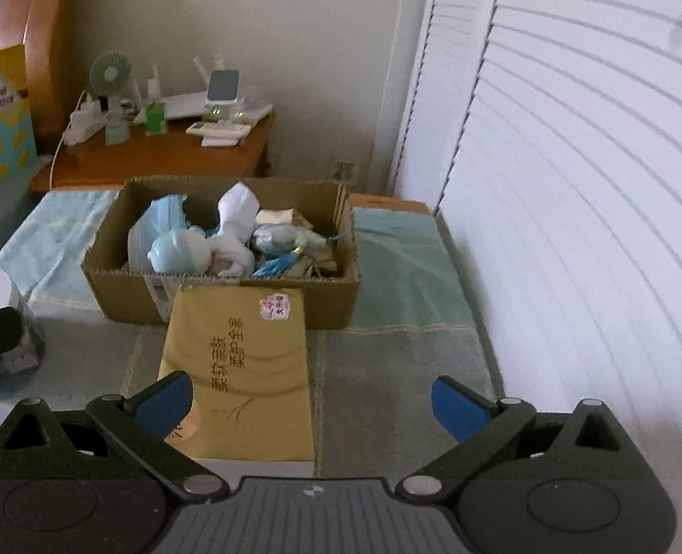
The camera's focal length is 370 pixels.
Input: Where in the image can you see an open cardboard box?
Output: (329, 304)
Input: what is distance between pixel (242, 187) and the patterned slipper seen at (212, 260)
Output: I can't answer that: there isn't a patterned slipper in the photo.
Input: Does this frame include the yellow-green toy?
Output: no
